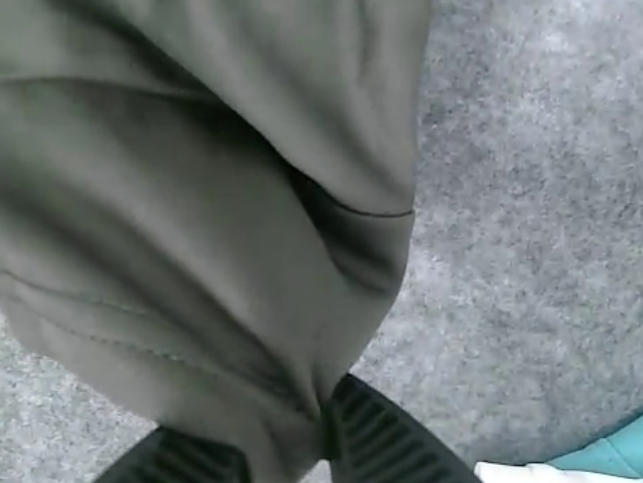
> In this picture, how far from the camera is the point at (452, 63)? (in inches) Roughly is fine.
8 in
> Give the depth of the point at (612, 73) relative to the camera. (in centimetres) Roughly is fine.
19 cm
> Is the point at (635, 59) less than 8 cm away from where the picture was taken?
nope
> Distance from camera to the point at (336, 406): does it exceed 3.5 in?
yep
